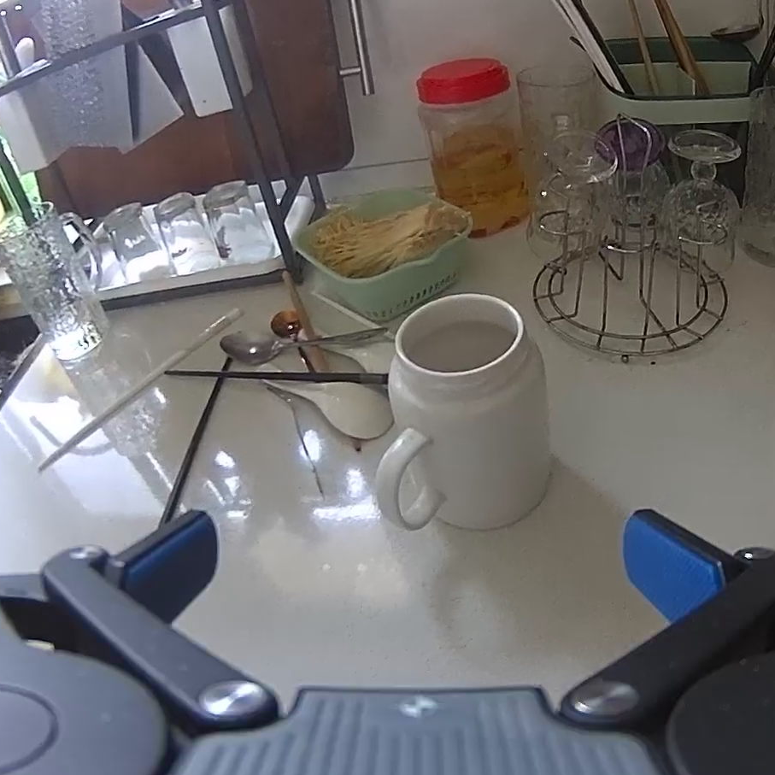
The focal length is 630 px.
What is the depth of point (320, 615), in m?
0.36
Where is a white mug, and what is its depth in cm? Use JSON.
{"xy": [472, 409], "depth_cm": 32.6}
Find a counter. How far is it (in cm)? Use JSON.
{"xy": [711, 452], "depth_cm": 40.2}
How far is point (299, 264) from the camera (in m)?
0.65
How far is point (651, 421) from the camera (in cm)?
43.3
